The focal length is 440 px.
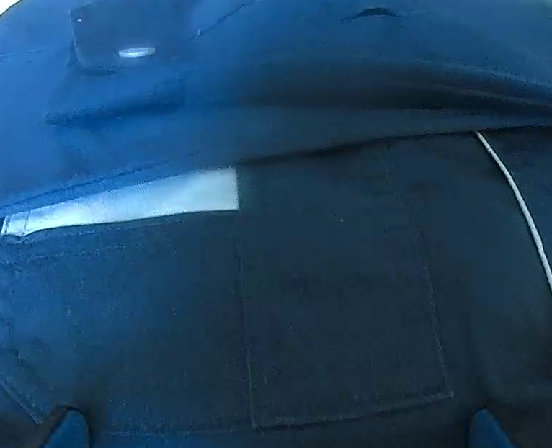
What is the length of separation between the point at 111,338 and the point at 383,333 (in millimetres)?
73

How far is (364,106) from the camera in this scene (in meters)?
0.146

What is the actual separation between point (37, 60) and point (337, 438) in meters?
0.195

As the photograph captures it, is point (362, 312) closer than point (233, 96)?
Yes

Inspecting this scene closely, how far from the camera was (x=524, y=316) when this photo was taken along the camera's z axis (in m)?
0.109

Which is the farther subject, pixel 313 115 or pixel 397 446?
pixel 313 115

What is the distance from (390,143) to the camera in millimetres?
145

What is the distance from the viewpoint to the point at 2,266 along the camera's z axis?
12.4 centimetres

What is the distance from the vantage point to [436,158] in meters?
0.141

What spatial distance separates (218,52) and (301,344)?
0.354 ft

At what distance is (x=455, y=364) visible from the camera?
4.08 inches

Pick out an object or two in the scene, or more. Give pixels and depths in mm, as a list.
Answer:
- navy trousers [280, 300]: 115 mm

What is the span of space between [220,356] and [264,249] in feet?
0.107

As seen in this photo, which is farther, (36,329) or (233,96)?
(233,96)

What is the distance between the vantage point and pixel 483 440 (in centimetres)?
8.6

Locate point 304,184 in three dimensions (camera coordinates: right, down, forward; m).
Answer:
(0.009, -0.012, 0.135)

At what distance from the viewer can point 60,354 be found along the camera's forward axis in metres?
0.108

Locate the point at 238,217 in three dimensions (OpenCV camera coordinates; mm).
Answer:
(-11, -2, 129)
